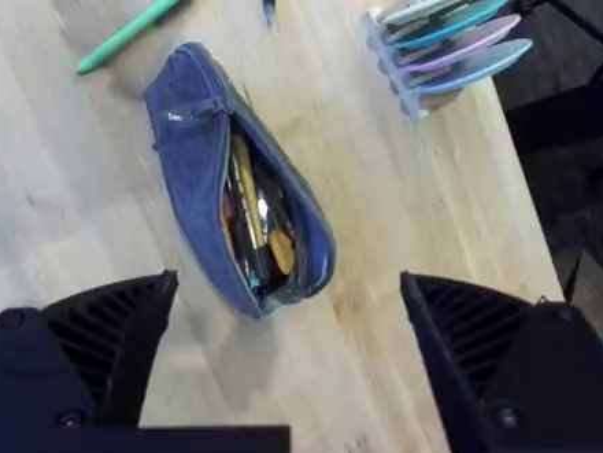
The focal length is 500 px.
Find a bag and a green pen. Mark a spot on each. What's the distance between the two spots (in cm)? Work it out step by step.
Bag: at (237, 186), depth ≈ 43.2 cm
Green pen: at (111, 45), depth ≈ 41.7 cm
Gap across the image ≈ 15.5 cm
Depth gap = 43.2 - 41.7 = 1.5 cm
Distance = √(gap across the image² + depth gap²) = √(15.5² + 1.5²) = 15.6 cm
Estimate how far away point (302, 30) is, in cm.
50.3
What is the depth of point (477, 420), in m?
0.111
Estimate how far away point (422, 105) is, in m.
0.544
